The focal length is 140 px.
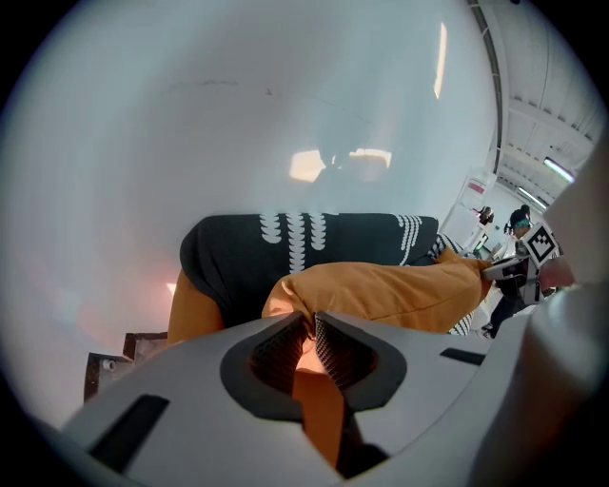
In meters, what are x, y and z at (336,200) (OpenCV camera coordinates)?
(0.097, -0.132, 0.436)

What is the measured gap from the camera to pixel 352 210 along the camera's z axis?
49.3 cm

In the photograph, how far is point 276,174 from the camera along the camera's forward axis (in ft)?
1.047

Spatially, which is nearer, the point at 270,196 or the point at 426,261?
the point at 270,196

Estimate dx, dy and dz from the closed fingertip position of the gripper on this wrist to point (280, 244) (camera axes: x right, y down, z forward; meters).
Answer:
(-0.070, -0.047, 0.238)

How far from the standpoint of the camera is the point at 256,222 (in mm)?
326

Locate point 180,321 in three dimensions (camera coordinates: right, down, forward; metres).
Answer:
(-0.235, 0.151, 0.199)

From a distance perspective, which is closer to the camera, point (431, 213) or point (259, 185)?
point (259, 185)

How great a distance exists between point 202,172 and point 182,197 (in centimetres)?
7.2

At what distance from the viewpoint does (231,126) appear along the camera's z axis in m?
0.221

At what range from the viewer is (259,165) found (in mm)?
292

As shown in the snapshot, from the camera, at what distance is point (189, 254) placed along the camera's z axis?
10.36 inches

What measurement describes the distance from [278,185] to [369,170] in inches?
12.04

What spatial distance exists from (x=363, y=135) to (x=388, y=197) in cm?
29.2

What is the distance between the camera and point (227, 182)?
282 millimetres

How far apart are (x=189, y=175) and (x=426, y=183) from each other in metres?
0.987

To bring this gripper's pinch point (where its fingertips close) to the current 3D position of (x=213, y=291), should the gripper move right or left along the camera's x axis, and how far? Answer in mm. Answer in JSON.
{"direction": "left", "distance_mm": 211}

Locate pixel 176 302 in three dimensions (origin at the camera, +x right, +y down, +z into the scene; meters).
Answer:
(-0.270, 0.128, 0.228)

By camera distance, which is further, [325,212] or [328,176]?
[325,212]

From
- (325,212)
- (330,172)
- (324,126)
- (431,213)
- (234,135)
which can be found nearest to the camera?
(234,135)

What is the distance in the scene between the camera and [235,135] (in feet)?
0.769

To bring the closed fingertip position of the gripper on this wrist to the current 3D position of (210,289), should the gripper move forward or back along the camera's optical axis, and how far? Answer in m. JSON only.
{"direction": "forward", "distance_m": 0.165}

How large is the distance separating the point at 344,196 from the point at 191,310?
50.0 cm

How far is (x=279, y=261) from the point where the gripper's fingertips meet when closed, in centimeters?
25.9

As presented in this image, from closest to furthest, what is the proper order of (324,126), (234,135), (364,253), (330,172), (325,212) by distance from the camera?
(234,135), (324,126), (330,172), (325,212), (364,253)

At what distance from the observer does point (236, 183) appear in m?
0.291

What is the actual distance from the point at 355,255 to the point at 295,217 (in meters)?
0.261
